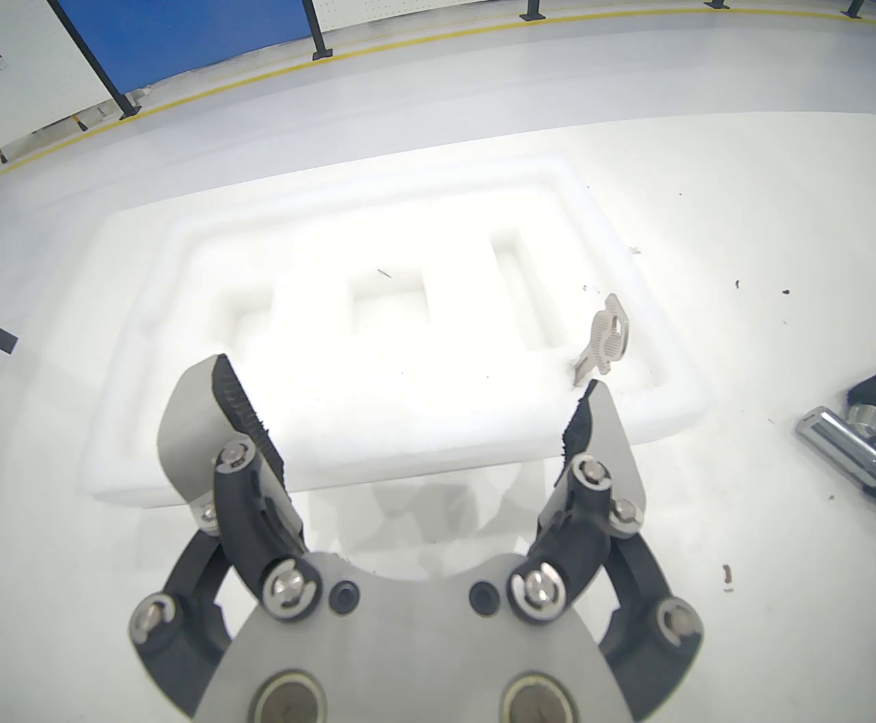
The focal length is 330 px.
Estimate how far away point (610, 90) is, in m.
0.363
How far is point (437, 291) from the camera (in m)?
0.195
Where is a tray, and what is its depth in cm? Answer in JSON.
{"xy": [383, 439], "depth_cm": 14.9}
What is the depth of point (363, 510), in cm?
17.2
